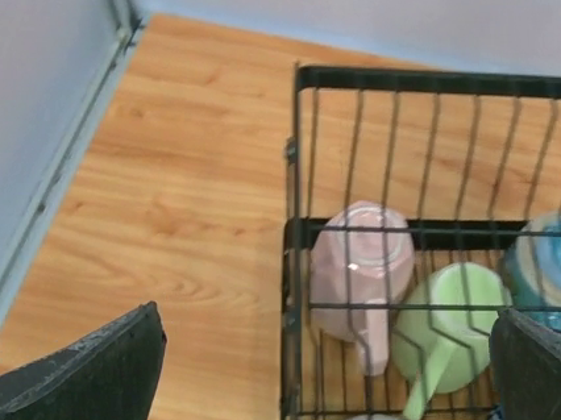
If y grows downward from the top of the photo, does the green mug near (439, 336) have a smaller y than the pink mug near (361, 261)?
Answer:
No
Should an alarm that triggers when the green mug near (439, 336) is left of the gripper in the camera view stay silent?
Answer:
Yes
